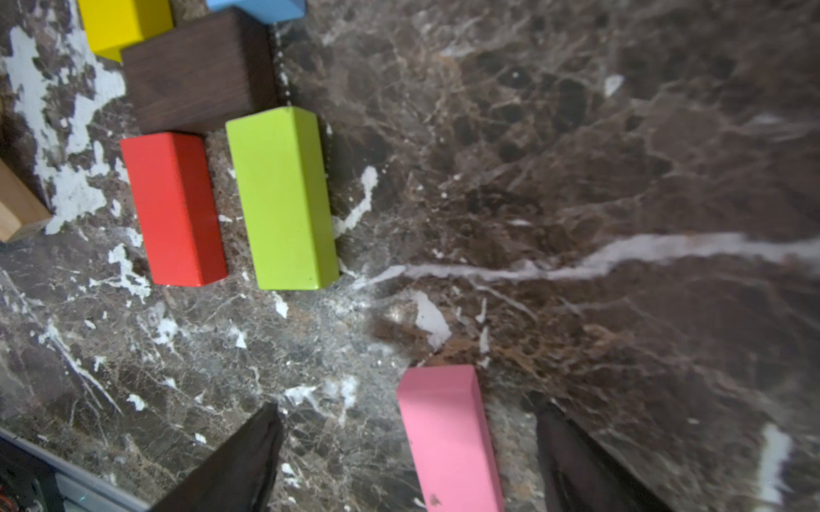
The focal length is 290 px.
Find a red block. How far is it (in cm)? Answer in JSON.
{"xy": [171, 208], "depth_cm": 12.0}
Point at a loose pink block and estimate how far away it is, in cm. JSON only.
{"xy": [443, 434], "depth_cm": 10.6}
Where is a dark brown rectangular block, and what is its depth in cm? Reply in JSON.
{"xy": [199, 70], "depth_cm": 10.2}
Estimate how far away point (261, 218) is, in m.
0.108
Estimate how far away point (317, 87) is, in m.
0.106
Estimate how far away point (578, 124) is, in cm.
8.5
